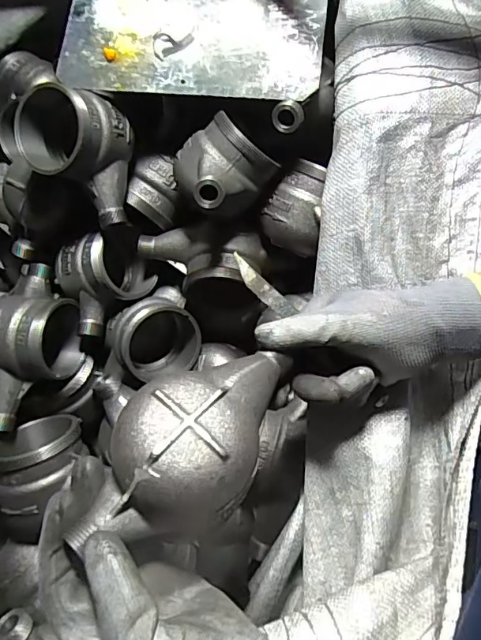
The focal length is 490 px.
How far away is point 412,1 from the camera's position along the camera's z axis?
398mm

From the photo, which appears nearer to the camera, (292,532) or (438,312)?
(438,312)

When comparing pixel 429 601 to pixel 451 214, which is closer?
pixel 429 601

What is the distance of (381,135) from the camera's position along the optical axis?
0.380 metres

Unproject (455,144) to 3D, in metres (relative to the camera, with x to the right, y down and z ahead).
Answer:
(0.182, -0.148, 0.392)

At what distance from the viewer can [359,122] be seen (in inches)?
15.15

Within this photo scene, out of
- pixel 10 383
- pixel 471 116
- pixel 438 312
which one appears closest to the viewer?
pixel 438 312

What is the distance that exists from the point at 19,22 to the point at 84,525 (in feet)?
2.370

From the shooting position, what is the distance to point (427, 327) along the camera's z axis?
0.326 metres

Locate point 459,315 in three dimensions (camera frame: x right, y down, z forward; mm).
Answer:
(148, -4, 325)

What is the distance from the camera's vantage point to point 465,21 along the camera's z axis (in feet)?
1.308

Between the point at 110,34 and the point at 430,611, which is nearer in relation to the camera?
the point at 430,611

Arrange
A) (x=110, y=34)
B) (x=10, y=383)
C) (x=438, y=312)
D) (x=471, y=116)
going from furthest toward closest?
(x=10, y=383)
(x=110, y=34)
(x=471, y=116)
(x=438, y=312)

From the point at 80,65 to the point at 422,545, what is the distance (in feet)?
1.637

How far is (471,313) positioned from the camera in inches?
12.76

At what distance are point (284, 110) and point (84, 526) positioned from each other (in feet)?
1.115

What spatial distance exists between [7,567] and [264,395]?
0.350m

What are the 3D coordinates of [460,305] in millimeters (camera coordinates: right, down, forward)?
(149, -10, 325)

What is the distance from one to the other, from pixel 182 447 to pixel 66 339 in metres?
0.320

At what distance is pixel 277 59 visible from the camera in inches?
16.52

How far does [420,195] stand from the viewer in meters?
0.392

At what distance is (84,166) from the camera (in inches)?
17.48

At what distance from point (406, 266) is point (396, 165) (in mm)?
85
